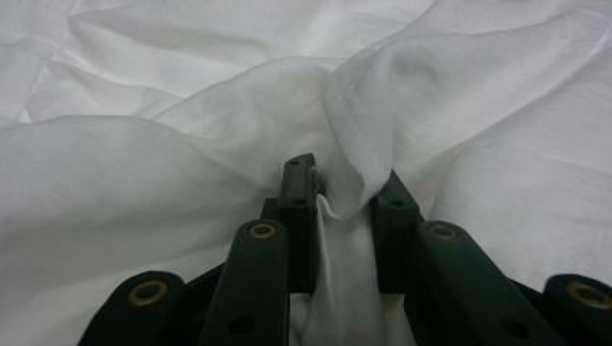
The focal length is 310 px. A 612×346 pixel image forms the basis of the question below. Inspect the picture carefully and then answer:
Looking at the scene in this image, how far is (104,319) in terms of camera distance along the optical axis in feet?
0.172

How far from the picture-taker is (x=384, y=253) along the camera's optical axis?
0.079 m

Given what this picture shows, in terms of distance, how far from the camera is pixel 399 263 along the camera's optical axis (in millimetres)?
79

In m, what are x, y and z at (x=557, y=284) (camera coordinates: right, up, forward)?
(0.048, -0.021, 0.059)

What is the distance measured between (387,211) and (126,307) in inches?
2.29

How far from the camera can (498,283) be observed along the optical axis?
57mm

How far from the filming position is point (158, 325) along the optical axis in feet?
0.168

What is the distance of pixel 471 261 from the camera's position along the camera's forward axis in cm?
6.3

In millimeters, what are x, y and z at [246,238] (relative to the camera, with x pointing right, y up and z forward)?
(-14, -15, 71)

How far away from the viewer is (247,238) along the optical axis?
0.071 meters

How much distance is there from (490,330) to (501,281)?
0.014 metres

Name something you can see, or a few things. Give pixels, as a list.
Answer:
- white cloth (347,179)

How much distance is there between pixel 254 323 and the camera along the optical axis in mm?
50
